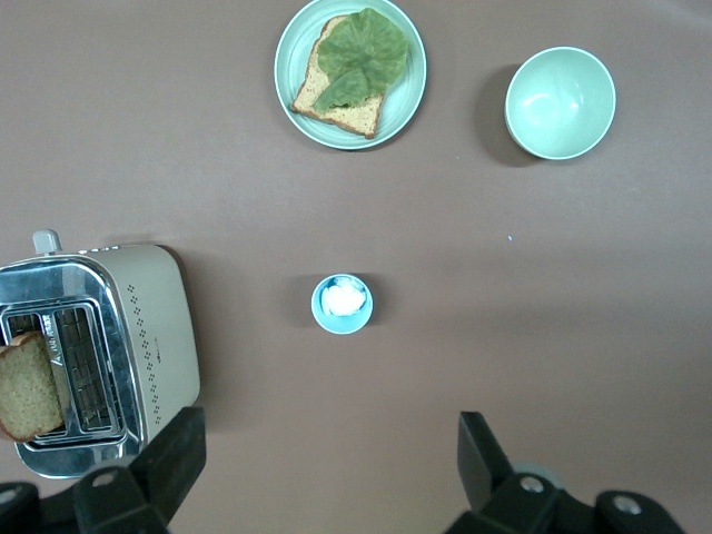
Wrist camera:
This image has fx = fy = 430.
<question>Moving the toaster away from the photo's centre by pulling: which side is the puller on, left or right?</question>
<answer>left</answer>
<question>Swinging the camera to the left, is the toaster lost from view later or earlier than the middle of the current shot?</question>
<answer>later</answer>
